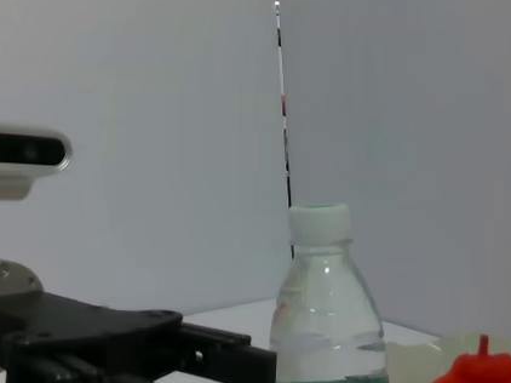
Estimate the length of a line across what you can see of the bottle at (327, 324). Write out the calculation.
Real size ~ 5.6 cm
Edges: (271, 327), (380, 322)
Size in pixels = sqrt((380 - 271)**2 + (327 - 322)**2) = 109 px
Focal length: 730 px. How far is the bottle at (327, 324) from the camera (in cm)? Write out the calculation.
Depth = focal length * real size / size in pixels = 730 * 5.6 / 109 = 37.5 cm
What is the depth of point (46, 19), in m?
0.851
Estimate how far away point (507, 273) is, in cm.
67.5
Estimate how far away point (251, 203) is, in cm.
97.3
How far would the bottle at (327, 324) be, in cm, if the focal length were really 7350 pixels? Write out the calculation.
Depth = focal length * real size / size in pixels = 7350 * 5.6 / 109 = 377.6 cm
